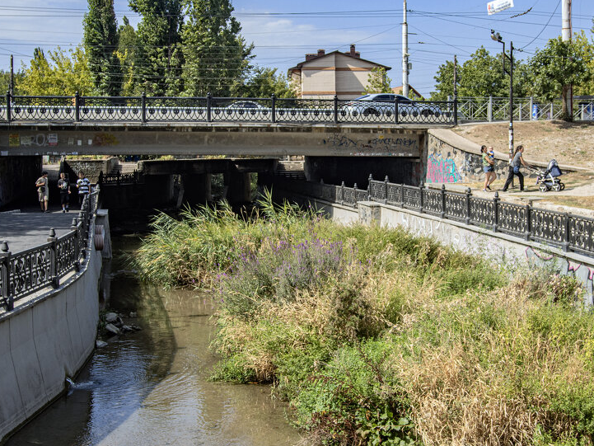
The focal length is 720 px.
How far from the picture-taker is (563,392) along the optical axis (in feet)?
24.2

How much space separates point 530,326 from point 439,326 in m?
1.25

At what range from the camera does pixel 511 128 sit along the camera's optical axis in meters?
28.2

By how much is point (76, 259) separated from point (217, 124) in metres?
17.7

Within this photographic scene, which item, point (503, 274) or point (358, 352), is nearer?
point (358, 352)

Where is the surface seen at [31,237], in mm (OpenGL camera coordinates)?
(-6780, -352, -18752)

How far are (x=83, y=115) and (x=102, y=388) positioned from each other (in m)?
21.1

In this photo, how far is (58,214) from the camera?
25486mm

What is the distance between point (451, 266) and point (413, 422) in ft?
21.9

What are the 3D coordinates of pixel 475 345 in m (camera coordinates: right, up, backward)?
(2.11, -1.44, -8.49)

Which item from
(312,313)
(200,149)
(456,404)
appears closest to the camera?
(456,404)

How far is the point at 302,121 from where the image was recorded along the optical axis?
3252 centimetres

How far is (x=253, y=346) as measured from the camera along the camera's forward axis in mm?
12058

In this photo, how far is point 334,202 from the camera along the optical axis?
1139 inches

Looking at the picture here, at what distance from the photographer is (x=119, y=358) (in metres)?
14.1

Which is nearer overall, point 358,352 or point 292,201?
point 358,352

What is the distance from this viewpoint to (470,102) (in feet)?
117

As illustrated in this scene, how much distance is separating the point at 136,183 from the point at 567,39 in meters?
27.2

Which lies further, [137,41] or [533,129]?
[137,41]

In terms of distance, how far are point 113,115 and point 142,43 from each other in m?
29.2

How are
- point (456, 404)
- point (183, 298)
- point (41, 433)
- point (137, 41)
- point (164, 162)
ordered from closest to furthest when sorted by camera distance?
point (456, 404)
point (41, 433)
point (183, 298)
point (164, 162)
point (137, 41)

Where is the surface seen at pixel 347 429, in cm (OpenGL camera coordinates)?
(64, -259, -914)

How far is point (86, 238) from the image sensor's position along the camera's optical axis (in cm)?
1666
